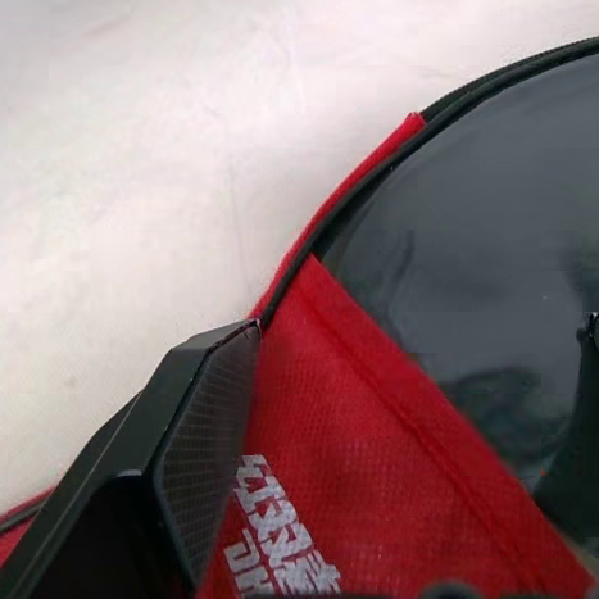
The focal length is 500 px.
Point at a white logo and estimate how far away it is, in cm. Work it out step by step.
Position in the image: (290, 567)
Edge pixels: (228, 565), (297, 520)
Size in the image = √((297 - 228)² + (565 - 520)²) = 82 px
True size ≈ 1.3 cm
Depth = focal length × true size / size in the image = 500 × 1.3 / 82 = 7.9 cm
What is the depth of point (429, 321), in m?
0.106
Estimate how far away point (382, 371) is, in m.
0.097
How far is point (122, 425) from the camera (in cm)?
6.4
